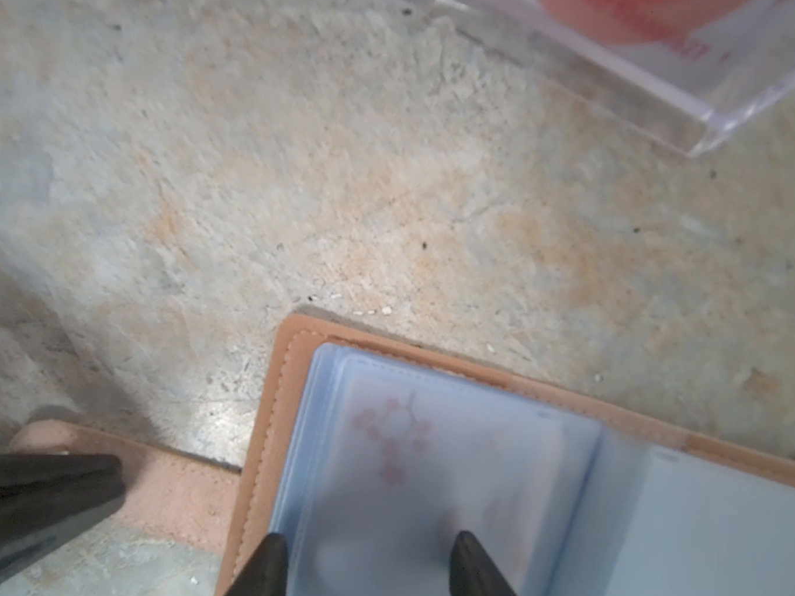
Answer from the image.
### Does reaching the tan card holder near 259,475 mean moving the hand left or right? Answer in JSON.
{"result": "left"}

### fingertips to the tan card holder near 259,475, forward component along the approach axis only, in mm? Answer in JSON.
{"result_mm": 13}

